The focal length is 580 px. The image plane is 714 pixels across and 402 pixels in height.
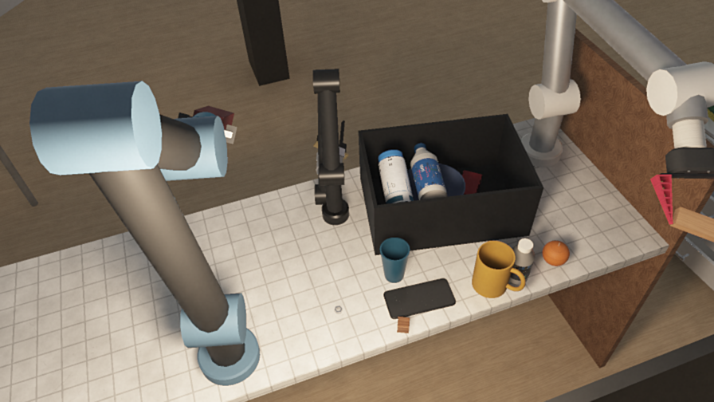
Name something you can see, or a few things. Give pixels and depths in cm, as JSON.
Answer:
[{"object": "bottle", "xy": [523, 260], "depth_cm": 124.6}, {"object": "phone", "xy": [419, 298], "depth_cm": 128.0}, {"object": "mug", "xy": [492, 278], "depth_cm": 122.9}]

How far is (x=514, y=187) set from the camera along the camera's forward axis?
4.726ft

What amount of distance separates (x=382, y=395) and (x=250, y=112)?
151.0 centimetres

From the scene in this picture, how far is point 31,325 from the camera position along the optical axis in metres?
1.276

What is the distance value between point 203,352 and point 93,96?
2.360ft

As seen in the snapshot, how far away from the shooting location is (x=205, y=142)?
2.815ft

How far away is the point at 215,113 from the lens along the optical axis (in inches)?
46.50

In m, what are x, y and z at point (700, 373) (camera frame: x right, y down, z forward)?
(0.485, 0.244, 0.813)

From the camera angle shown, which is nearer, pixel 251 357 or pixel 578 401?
pixel 578 401

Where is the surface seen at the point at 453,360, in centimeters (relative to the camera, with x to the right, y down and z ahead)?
(31.1, 51.4, 185.0)

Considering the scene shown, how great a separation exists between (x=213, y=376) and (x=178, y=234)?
1.536 feet

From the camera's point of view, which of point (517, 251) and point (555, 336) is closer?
point (517, 251)

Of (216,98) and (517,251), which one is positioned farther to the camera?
(216,98)

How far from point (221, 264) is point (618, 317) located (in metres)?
1.117

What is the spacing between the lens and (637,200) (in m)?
1.427

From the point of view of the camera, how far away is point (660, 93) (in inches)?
42.83

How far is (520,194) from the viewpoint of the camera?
1.279m

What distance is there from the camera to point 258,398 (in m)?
1.788
